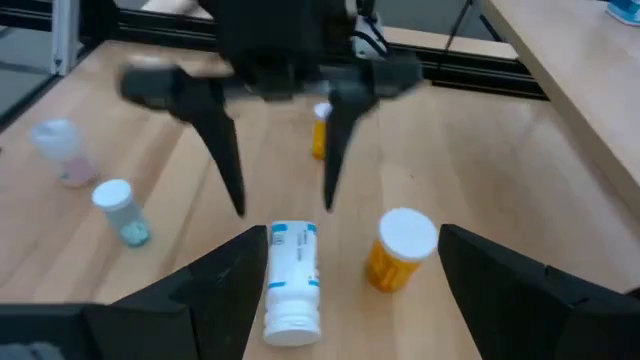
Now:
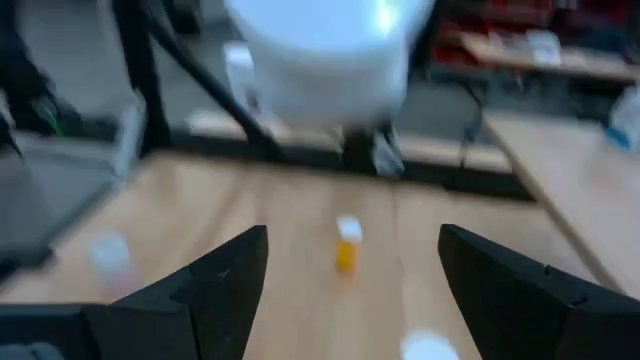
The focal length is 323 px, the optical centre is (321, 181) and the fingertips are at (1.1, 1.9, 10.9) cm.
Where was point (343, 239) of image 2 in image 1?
[316, 119]
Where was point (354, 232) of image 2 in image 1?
[324, 108]
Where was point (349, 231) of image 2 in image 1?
[320, 109]
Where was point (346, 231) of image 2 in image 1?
[318, 111]
